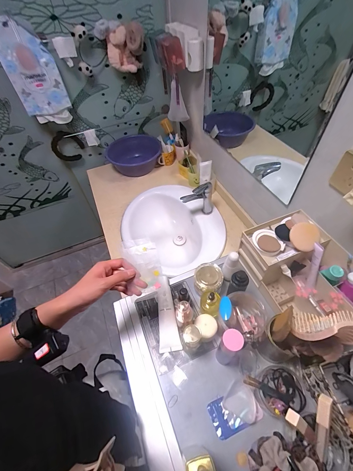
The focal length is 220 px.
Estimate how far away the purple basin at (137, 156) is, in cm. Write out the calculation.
Edges: (105, 154), (161, 154)
True span ≈ 33.5 cm
Span in pixels = 161 − 105 = 56 px
Distance from the camera = focal length × true span ÷ span in pixels = 220 × 33.5 ÷ 56 = 131.6 cm
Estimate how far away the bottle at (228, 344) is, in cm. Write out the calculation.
Edges: (237, 329), (223, 365)
True span ≈ 7.6 cm
Span in pixels = √((237 − 223)² + (365 − 329)²) = 39 px
Distance from the camera = focal length × true span ÷ span in pixels = 220 × 7.6 ÷ 39 = 42.9 cm
